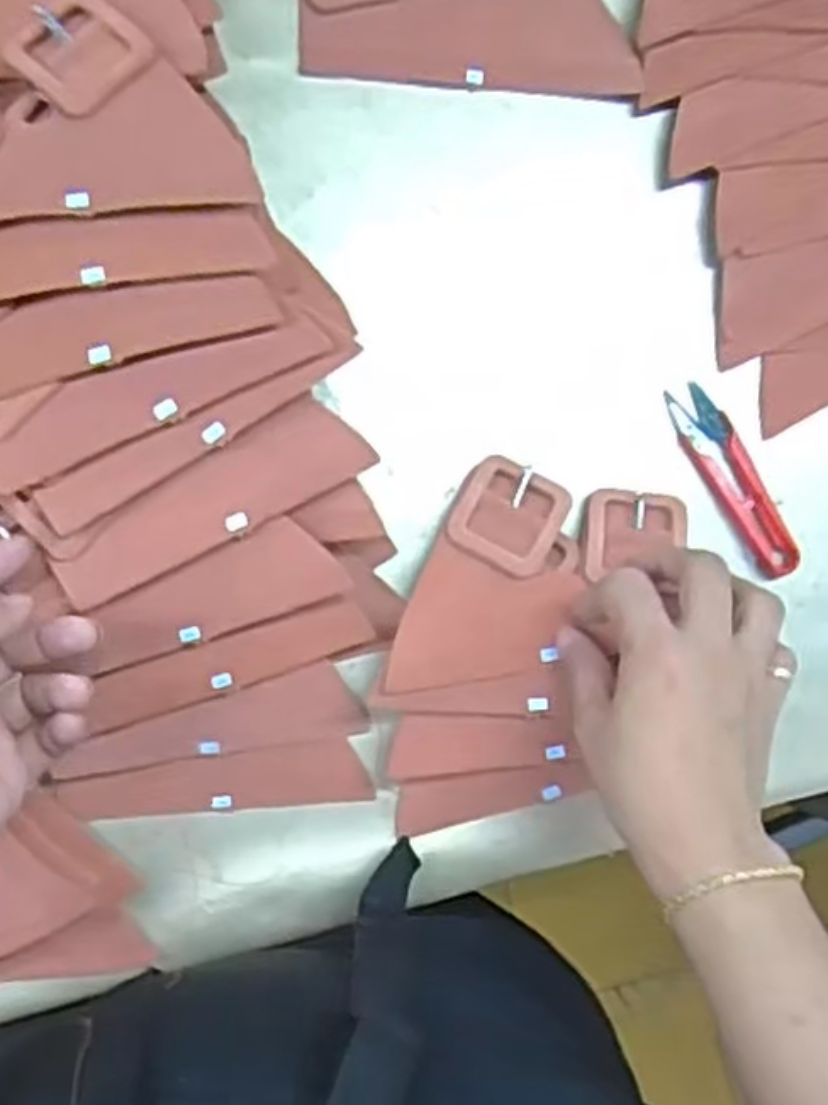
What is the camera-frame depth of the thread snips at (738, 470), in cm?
53.3
